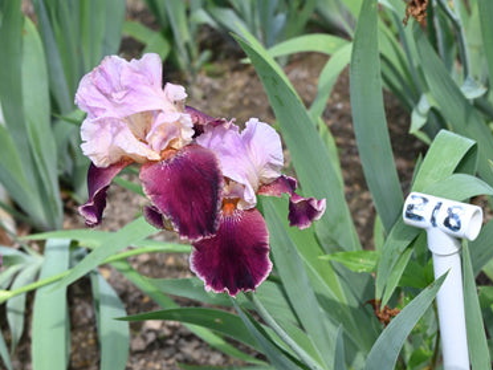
Estimate the camera's range to the ruffled petal near (131, 112). (Unit: inches) Round it. -> approximately 41 inches
Estimate the camera's range to the white plastic plant label near (443, 215). (Unit: inches) Round it. -> approximately 44 inches
Estimate the camera's range to the white metal stake near (451, 304). (Unit: inches) Round it. -> approximately 48 inches
Estimate the camera's range to the dark maroon fall petal near (186, 190). (Unit: inches) Round it. -> approximately 41 inches
Estimate the camera's range to point (245, 224). (Unit: inches) Round it. -> approximately 42 inches
